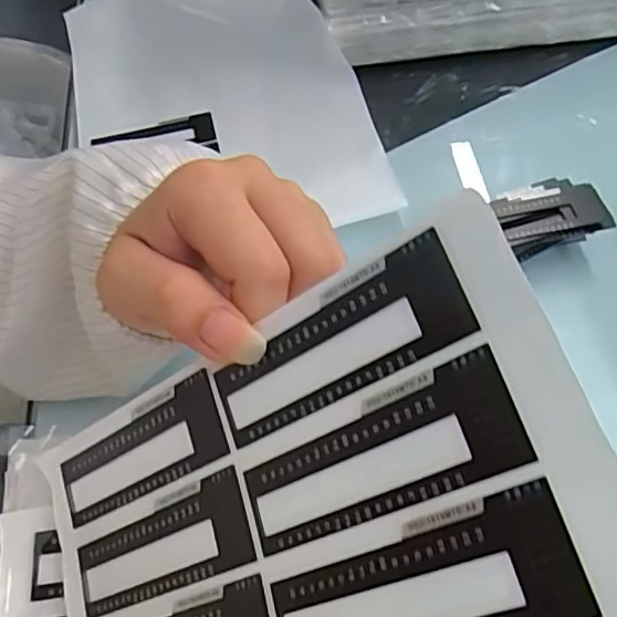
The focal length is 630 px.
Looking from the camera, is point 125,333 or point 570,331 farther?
point 570,331

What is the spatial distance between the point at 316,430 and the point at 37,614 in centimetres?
15.0

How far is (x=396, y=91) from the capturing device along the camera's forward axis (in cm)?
48.1

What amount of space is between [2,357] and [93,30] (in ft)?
1.081

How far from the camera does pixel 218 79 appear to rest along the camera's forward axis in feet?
1.662

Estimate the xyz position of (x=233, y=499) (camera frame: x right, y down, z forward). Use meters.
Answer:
(-0.023, 0.059, 0.196)

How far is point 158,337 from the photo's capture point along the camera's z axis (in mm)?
250

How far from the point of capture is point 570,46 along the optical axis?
1.516ft

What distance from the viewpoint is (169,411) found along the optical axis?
21.6 centimetres

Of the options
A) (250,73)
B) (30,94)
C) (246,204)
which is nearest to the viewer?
(246,204)

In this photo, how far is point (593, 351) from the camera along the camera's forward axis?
0.371 meters

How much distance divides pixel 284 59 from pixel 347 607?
0.392 metres

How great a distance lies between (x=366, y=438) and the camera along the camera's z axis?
6.59 inches

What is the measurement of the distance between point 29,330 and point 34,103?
1.989 feet

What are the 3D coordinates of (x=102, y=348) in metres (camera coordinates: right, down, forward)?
(-0.089, 0.017, 0.271)

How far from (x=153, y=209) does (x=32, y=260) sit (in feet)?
0.305

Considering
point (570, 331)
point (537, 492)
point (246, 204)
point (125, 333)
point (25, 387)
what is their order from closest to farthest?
1. point (537, 492)
2. point (246, 204)
3. point (125, 333)
4. point (25, 387)
5. point (570, 331)

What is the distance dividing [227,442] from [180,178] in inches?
3.41

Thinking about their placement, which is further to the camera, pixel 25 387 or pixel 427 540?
pixel 25 387

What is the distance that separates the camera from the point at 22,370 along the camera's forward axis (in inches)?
12.28

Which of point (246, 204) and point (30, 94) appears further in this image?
point (30, 94)

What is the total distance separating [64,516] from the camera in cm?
25.2

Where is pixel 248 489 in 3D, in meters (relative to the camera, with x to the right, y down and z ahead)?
(-0.018, 0.055, 0.192)
